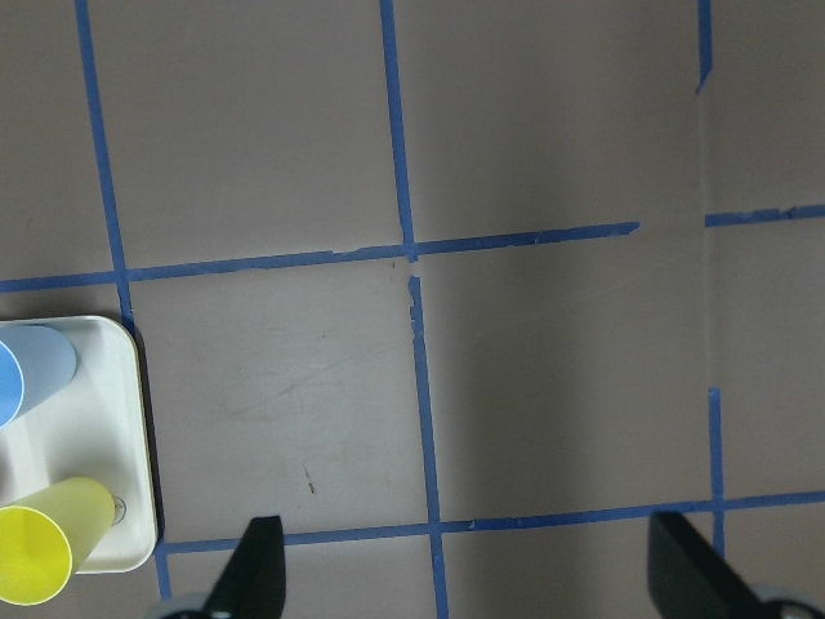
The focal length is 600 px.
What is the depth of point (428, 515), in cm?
51.2
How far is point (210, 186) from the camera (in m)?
0.481
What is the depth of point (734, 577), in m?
0.114
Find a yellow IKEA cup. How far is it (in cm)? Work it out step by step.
Position in the image: (65, 535)
Opposite edges: (57, 482), (57, 593)
Size in pixels = 593 − 482 = 111 px
Real size ≈ 8.7 cm
Distance from the camera = focal length × real size ÷ size in pixels = 600 × 8.7 ÷ 111 = 47.0 cm
